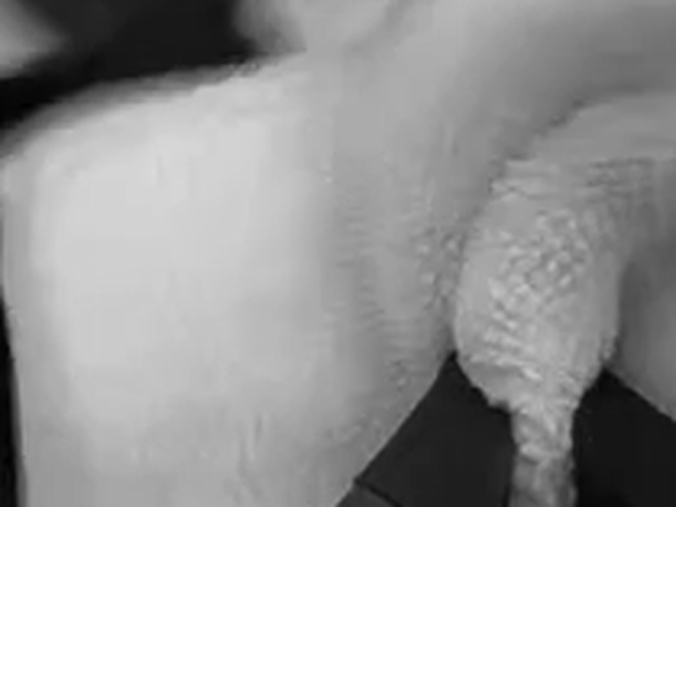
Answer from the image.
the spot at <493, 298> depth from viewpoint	3.6 inches
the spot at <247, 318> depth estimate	4.3 inches
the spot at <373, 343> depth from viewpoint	4.1 inches
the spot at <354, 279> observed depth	4.2 inches
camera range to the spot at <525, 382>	3.5 inches
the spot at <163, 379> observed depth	4.4 inches
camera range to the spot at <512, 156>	3.8 inches
